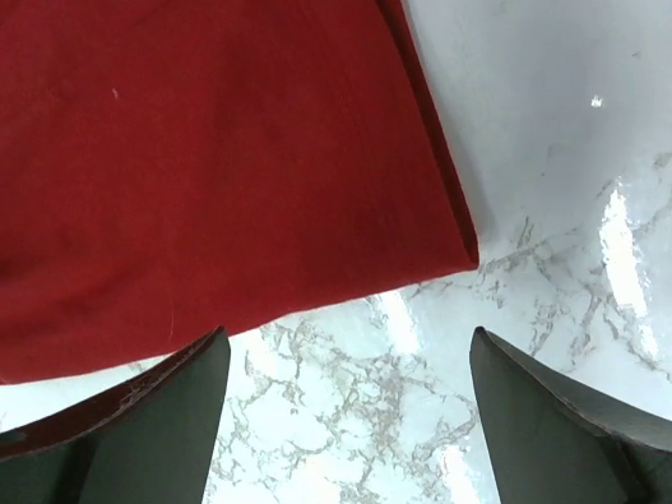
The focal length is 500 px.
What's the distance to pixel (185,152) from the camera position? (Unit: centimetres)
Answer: about 18.7 centimetres
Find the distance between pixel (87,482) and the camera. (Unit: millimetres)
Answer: about 71 millimetres
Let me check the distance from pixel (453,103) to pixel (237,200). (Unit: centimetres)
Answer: about 8.4 centimetres
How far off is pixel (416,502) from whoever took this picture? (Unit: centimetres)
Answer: about 21.4 centimetres
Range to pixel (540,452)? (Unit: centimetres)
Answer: about 9.3 centimetres
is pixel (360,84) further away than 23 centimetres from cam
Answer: no
